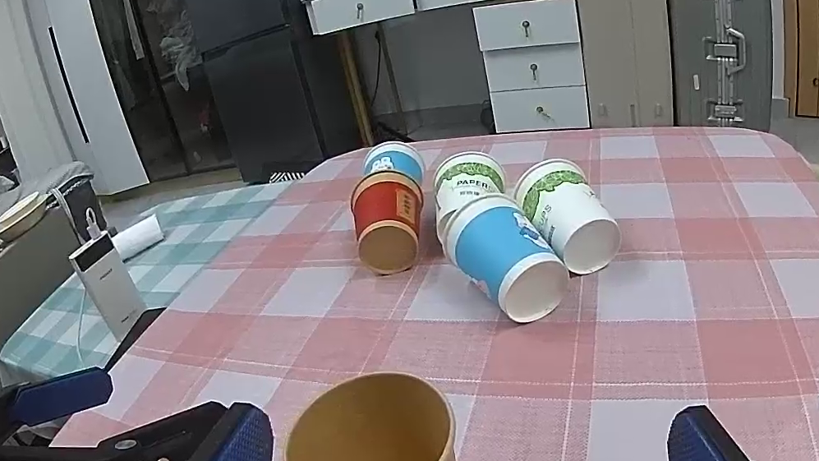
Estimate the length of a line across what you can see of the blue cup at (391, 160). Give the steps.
Actual size ≈ 6.5 cm
Endpoints: (366, 155), (423, 166)
Apparent size = sqrt((423 - 366)^2 + (166 - 155)^2) = 58 px
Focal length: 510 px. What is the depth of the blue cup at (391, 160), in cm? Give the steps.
Distance = focal length * actual size / apparent size = 510 * 6.5 / 58 = 57.2 cm
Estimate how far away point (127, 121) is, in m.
2.268
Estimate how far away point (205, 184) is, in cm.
226.8
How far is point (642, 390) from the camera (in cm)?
29.3
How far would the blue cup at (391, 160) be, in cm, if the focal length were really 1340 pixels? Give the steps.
Distance = focal length * actual size / apparent size = 1340 * 6.5 / 58 = 150.2 cm
